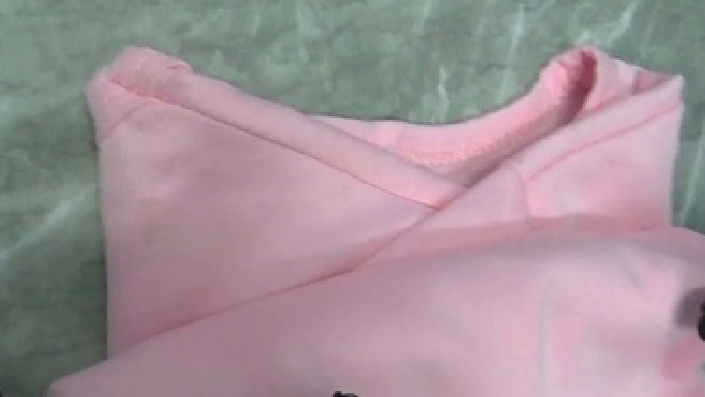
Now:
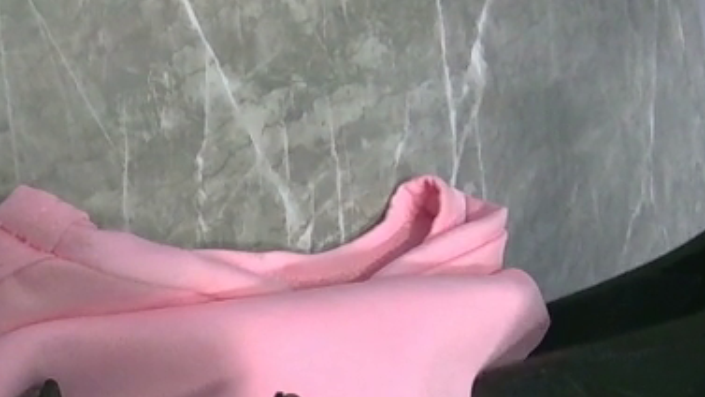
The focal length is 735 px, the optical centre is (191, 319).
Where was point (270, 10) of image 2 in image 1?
out of view
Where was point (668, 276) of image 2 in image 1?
out of view
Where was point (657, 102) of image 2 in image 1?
out of view
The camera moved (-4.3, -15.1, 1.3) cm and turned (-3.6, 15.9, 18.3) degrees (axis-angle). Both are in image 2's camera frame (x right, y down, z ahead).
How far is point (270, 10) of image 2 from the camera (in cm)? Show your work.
Match in image 1: out of view, so can't triangulate
Depth ≈ 21.6 cm
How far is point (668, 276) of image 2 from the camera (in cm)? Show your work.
Match in image 1: out of view, so can't triangulate
Depth ≈ 25.8 cm
